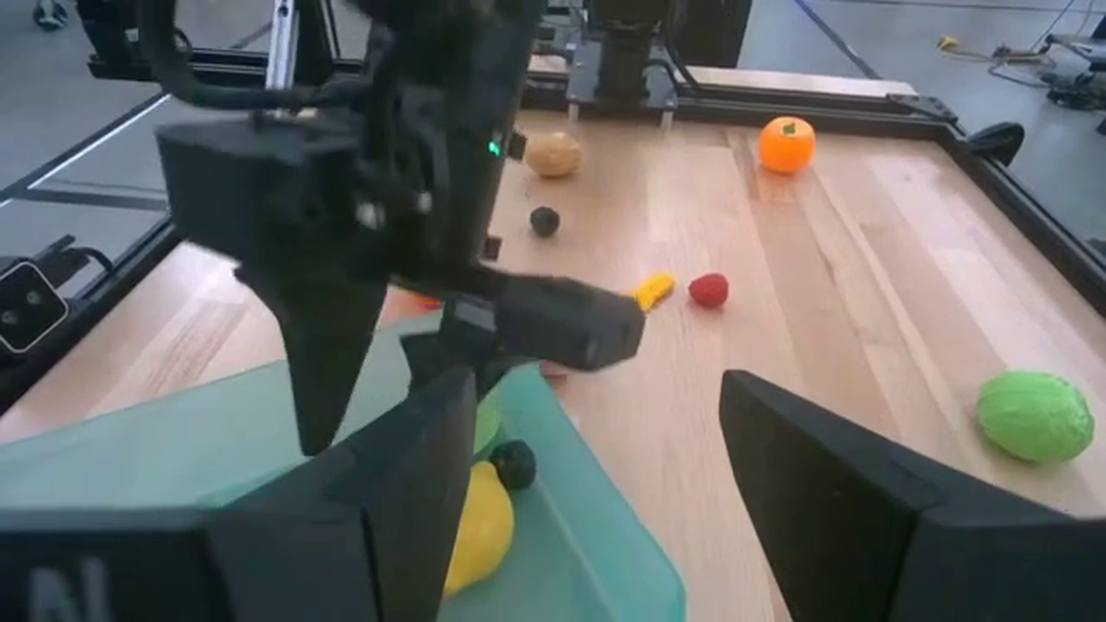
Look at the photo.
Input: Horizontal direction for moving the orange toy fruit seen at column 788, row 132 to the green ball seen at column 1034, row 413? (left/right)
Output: right
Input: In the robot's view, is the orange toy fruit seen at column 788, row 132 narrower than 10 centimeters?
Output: yep
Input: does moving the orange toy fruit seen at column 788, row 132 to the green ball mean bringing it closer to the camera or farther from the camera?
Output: closer
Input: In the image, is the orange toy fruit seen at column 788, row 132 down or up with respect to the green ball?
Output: up
